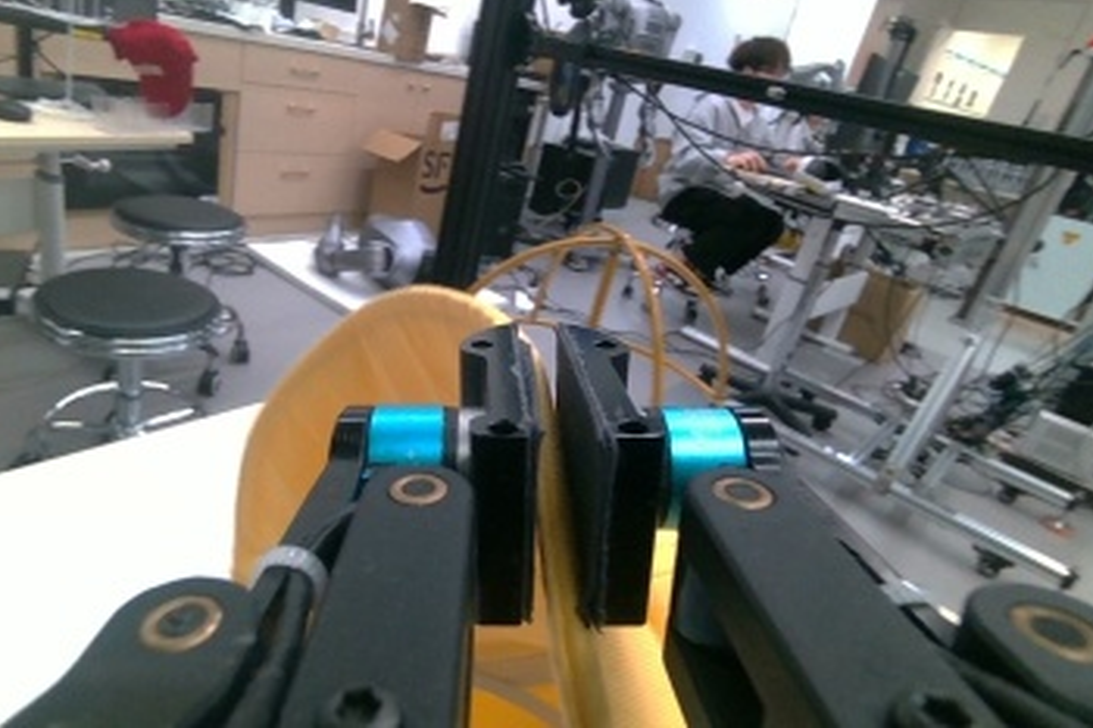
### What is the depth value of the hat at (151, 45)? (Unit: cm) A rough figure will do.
about 151 centimetres

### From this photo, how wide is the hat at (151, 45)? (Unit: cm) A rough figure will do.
about 14 centimetres

